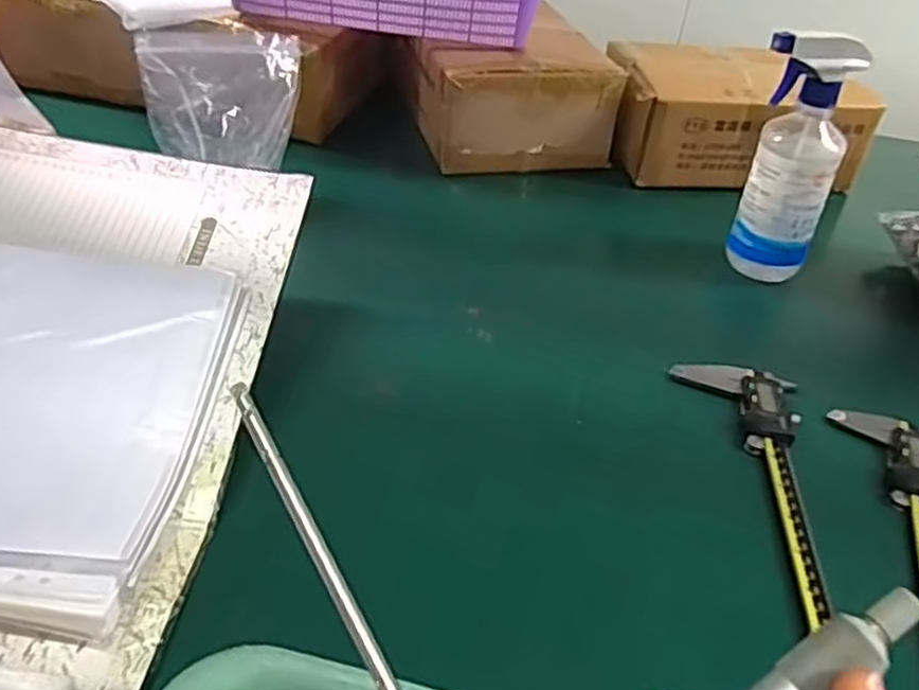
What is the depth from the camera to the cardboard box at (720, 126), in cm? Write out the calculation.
Edge pixels: (618, 112), (881, 119)
True size parallel to the image plane ≈ 29.9 cm
Size in the image = √((881 − 618)² + (119 − 112)²) = 263 px
Focal length ≈ 780 px
Depth = focal length × true size / size in the image = 780 × 29.9 / 263 = 88.7 cm
